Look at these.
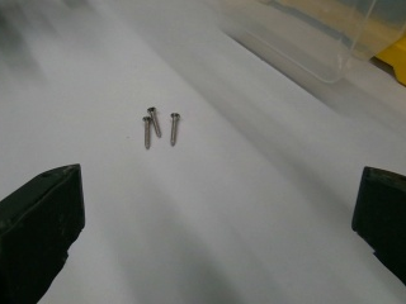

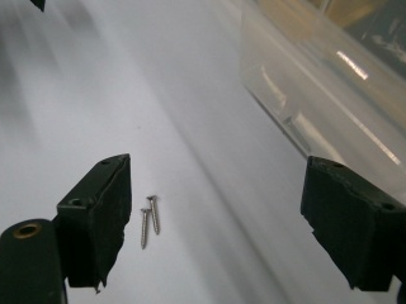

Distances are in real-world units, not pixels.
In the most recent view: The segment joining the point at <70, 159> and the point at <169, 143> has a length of 7cm.
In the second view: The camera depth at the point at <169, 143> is 20cm.
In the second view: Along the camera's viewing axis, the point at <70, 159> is 20cm out.
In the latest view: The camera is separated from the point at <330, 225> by 9cm.
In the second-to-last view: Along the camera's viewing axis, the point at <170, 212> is 16cm out.
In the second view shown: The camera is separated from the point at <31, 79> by 23cm.
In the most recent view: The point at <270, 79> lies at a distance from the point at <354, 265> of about 17cm.
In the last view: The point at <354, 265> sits 8cm from the camera.
